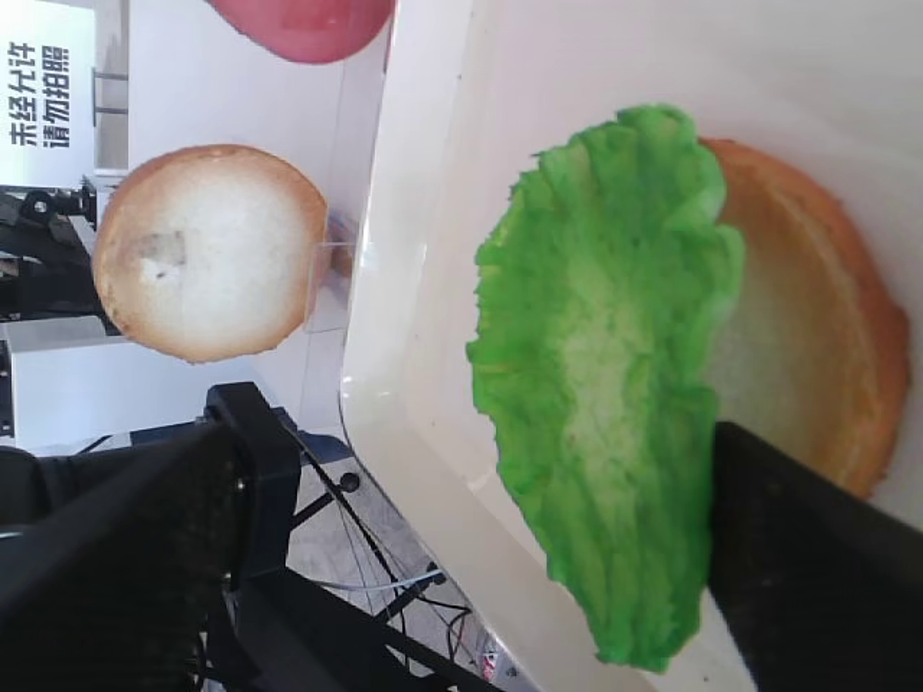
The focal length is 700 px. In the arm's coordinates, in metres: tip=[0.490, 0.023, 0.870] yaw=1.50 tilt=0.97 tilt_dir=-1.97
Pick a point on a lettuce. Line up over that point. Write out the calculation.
Lettuce: pixel (610, 267)
Going straight down, the gripper lands at: (525, 454)
Error right in the picture ≈ 0.014 m
Error up in the picture ≈ 0.035 m
Picture right, in the arm's axes = (cos(yaw), sin(yaw)) = (cos(1.50), sin(1.50)) = (0.071, 0.997)
Picture up, in the arm's axes = (-sin(yaw), cos(yaw)) = (-0.997, 0.071)
Move = error right × picture right + error up × picture up = 0.014 × (0.071, 0.997) + 0.035 × (-0.997, 0.071) = (-0.034, 0.016) m
New position = tip + move = (0.490, 0.023) + (-0.034, 0.016) = (0.456, 0.039) m
Length of the move = √((-0.034)² + 0.016²) = 0.038 m
Lined up before moving (within 0.02 m)? 0.038 ≥ 0.02, so no
